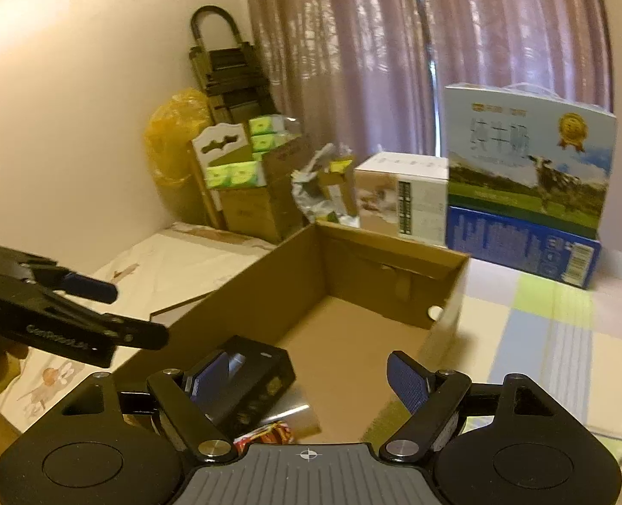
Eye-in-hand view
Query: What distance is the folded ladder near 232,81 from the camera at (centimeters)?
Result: 162.8 cm
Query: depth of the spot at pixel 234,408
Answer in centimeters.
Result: 25.5 cm
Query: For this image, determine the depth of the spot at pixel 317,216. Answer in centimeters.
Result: 119.5 cm
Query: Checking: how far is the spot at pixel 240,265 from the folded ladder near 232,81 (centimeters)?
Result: 116.5 cm
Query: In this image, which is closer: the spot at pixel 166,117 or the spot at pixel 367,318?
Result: the spot at pixel 367,318
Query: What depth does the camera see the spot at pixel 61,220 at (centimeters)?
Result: 115.2 cm
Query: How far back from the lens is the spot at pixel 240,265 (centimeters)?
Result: 114.1 cm
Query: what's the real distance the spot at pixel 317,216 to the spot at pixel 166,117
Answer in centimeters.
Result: 86.3 cm
